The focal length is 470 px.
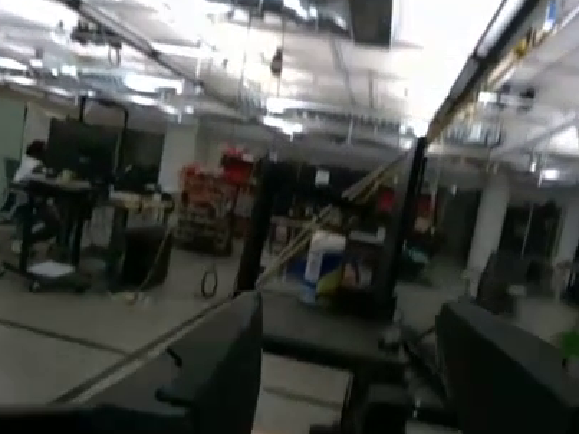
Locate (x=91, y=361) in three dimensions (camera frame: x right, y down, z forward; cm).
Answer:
(-105.4, 77.1, 249.7)

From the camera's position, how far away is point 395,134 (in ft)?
15.050

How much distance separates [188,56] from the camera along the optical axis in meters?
4.735

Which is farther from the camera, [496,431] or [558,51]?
[558,51]

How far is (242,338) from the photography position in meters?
0.080

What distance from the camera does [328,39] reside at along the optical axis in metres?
4.004

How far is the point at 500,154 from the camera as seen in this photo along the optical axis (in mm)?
4265

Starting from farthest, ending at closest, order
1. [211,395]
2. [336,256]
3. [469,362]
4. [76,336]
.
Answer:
[76,336] > [336,256] > [469,362] > [211,395]

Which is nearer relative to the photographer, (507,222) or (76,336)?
(76,336)

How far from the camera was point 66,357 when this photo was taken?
250.9cm

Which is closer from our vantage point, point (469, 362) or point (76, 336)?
point (469, 362)

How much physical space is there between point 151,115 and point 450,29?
9.794 feet

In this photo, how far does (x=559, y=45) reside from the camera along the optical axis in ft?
11.581

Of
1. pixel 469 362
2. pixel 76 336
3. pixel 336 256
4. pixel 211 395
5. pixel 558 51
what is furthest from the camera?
pixel 558 51

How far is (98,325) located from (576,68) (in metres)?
4.200

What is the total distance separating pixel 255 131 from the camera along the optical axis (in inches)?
189.39

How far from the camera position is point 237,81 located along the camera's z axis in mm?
4763

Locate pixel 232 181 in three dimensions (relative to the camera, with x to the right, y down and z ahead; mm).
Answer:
(-575, -354, 4774)

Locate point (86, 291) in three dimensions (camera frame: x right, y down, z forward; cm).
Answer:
(-153.9, 56.6, 359.6)

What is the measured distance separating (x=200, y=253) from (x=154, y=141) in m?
1.253

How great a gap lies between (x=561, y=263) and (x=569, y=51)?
178.1 centimetres

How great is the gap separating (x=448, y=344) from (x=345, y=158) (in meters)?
4.644

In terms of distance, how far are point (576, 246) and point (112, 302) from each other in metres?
3.860
